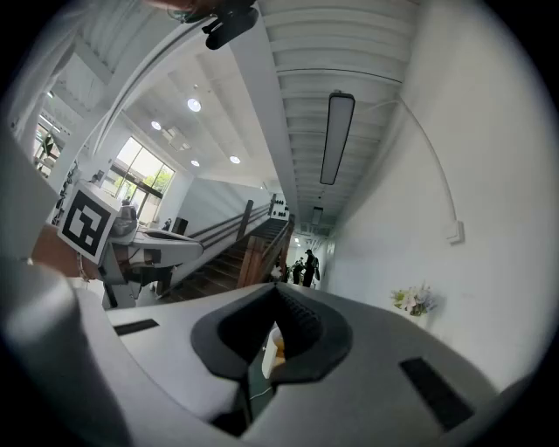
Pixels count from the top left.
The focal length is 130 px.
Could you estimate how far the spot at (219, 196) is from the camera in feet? 9.5ft
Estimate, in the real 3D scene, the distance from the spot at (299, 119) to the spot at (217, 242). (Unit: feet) 9.5ft
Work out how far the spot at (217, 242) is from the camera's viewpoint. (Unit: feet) 9.7ft
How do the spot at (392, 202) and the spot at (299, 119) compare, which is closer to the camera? the spot at (392, 202)
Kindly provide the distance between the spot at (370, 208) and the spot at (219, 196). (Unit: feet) 9.6ft
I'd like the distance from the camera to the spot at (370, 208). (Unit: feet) 4.9ft
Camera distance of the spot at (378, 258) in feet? 3.5ft
